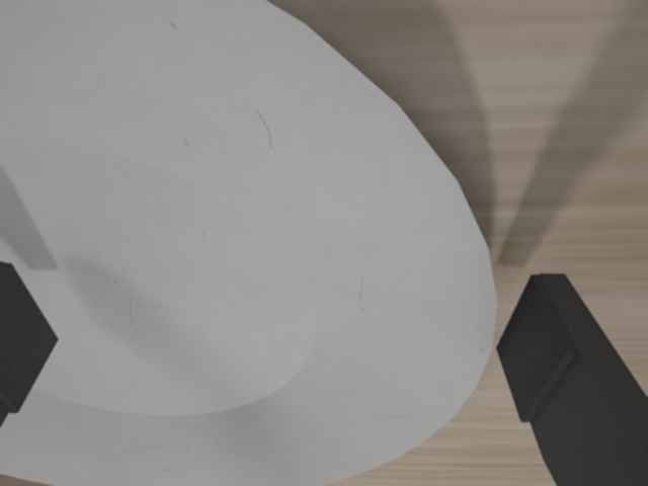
Q: What's the as-the-crow-flies distance from the point at x=141, y=206 to the plate at x=226, y=250? (Unit: centimetres)
A: 2 centimetres
Q: Determine whether the point at x=18, y=130 is positioned at a distance of less than 4.1 centimetres from the camera. True or false?
A: False
Q: Seen from the camera, which is farther off, the point at x=487, y=379 or the point at x=141, y=206?
A: The point at x=487, y=379
Q: how far is the point at x=599, y=25 from the point at x=487, y=379 in real life
(Unit: centimetres)
A: 10 centimetres
Q: For the point at x=599, y=25 and the point at x=109, y=281, which is farther from the camera?
A: The point at x=109, y=281
Q: What is the distance between the point at x=109, y=281 and the point at x=297, y=284, measured point to point? (Unit: centimetres)
A: 4 centimetres
